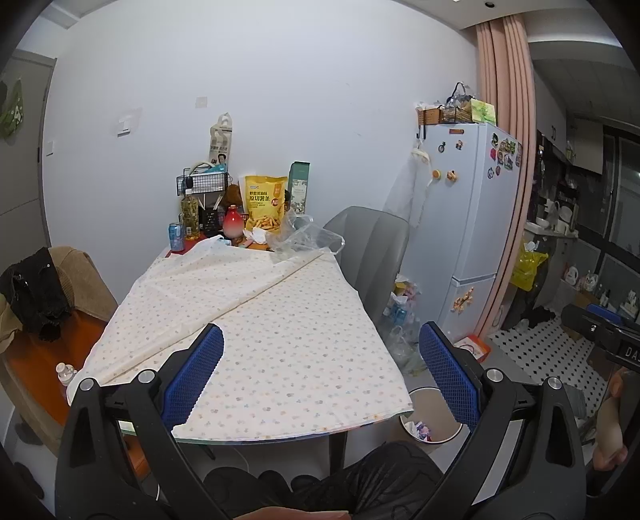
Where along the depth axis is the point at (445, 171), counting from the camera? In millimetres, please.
Approx. 1208 mm.
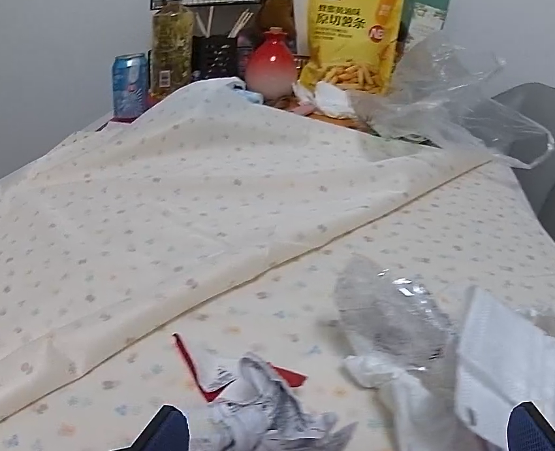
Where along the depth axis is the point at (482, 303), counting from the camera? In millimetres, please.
Approx. 180 mm.
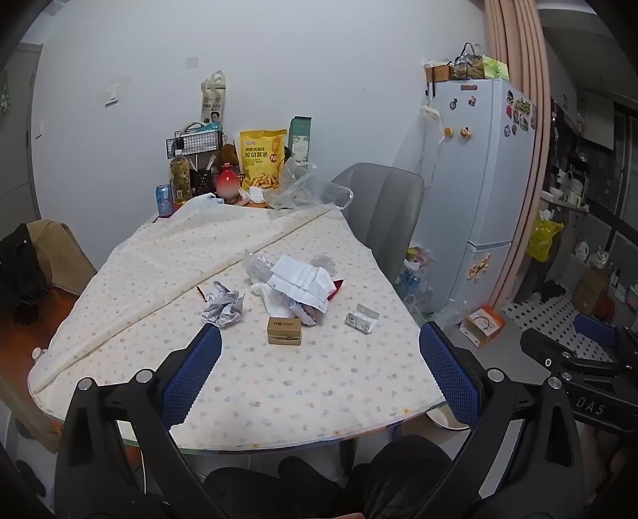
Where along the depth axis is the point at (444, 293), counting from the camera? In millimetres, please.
Approx. 1309 mm.
